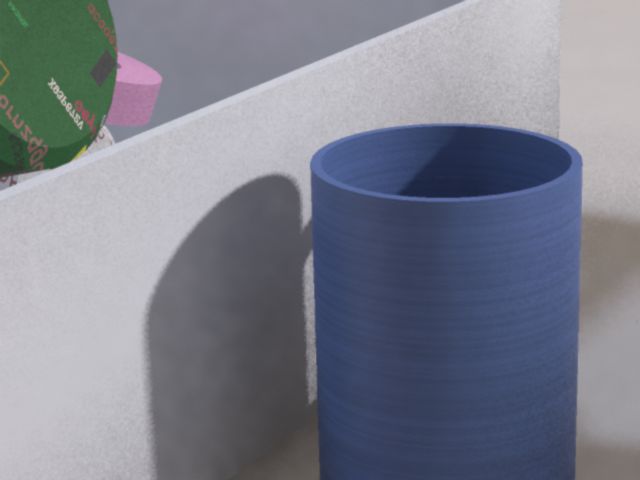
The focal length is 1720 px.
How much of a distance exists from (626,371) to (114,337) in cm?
21.6

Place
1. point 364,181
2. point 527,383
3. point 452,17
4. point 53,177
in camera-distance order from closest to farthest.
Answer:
1. point 53,177
2. point 527,383
3. point 364,181
4. point 452,17

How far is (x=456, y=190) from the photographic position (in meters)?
0.541

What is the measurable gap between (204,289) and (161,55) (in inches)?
12.99

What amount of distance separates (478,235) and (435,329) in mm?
30

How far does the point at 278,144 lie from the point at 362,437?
100 millimetres

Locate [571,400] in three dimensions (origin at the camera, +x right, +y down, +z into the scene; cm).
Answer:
(7.4, 4.7, 50.8)

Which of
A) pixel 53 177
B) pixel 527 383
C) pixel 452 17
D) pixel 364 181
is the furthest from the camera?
pixel 452 17

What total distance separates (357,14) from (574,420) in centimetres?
29.8

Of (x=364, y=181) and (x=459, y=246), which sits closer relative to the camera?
(x=459, y=246)

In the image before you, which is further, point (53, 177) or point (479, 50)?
point (479, 50)

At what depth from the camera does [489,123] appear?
672mm

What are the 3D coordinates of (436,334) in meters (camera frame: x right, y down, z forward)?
(0.032, 0.026, 0.476)

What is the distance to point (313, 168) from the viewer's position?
1.626 ft

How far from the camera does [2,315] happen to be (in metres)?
0.438

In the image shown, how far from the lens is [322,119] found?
22.10 inches

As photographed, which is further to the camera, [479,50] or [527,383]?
[479,50]

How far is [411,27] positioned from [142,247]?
167mm

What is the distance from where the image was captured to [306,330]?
0.573m

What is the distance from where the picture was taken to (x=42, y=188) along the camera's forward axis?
44.4 centimetres

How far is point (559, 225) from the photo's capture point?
1.575 feet

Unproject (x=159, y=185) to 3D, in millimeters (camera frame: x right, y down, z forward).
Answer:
(-46, -15, 488)

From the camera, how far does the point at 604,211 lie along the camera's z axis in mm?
786
